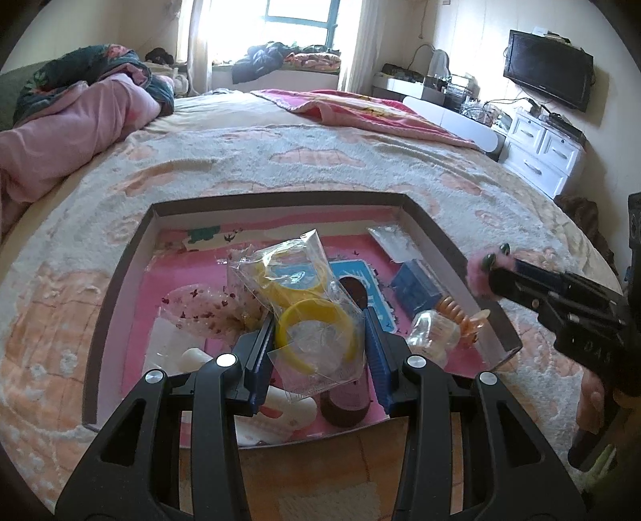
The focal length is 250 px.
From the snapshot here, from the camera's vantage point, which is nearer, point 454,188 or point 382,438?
point 382,438

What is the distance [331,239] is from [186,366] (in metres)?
0.192

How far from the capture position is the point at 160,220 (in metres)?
0.230

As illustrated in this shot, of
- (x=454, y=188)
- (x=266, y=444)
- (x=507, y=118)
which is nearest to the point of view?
(x=266, y=444)

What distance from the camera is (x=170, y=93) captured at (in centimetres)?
76.0

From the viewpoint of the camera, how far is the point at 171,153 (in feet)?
1.364

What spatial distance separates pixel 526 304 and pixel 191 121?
2.978 feet

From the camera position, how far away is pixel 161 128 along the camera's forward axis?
581 millimetres

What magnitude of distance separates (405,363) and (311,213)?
8.68 inches

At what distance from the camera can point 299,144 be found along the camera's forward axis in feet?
1.586

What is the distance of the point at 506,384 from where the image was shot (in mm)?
142

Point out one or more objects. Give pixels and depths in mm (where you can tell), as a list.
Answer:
- television (547,74)
- tray (425,225): 261 mm
- bed (321,160): 432 mm
- spiral hair tie (457,315)
- small packet (391,243): 247 mm

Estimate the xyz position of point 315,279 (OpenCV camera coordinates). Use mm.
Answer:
(-2, 12, 120)

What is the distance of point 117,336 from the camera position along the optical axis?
12.9 centimetres

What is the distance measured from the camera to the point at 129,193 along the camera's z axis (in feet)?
0.988

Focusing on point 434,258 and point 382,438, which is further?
point 434,258

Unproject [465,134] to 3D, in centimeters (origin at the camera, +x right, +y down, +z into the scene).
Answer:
(110.4, -92.2, 147.2)

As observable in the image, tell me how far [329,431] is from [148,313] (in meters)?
0.163
